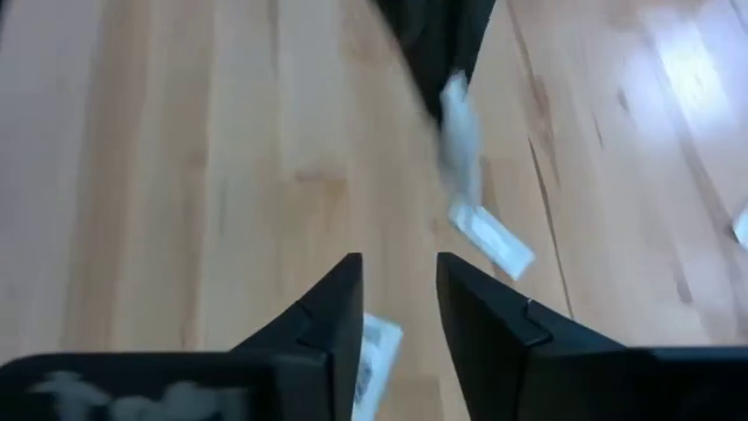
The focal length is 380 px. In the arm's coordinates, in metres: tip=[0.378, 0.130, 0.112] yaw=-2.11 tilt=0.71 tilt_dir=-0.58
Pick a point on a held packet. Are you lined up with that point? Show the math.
Held packet: at (459, 133)
Spot straight below the gripper: (384, 312)
Gap right in the image ≈ 0.024 m
Gap up in the image ≈ 0.060 m
Image right, in the arm's axes = (cos(yaw), sin(yaw)) = (cos(-2.11), sin(-2.11)) = (-0.513, -0.858)
Image up, in the arm's axes = (-sin(yaw), cos(yaw)) = (0.858, -0.513)
Move = gap right × image right + gap up × image up = 0.024 × (-0.513, -0.858) + 0.060 × (0.858, -0.513) = (0.039, -0.051) m
New position = tip + move = (0.378, 0.130) + (0.039, -0.051) = (0.417, 0.079) m
Distance to move = √(0.039² + (-0.051)²) = 0.064 m
Lined up (within 0.02 m)? 0.064 ≥ 0.02, so no
